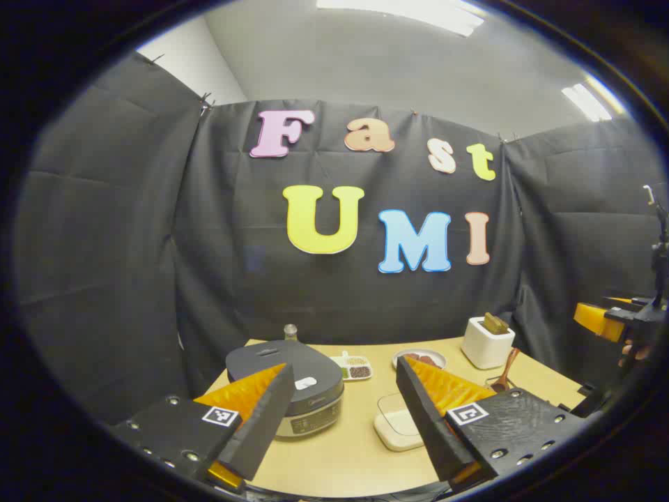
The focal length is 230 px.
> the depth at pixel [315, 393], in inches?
approx. 13.9 inches
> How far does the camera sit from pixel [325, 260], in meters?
approx. 1.029 meters
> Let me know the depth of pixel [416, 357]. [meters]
approx. 0.785 meters
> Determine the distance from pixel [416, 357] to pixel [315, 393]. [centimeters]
approx. 60.5 centimeters
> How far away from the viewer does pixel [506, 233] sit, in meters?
approx. 1.085 meters
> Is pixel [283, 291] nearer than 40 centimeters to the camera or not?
no
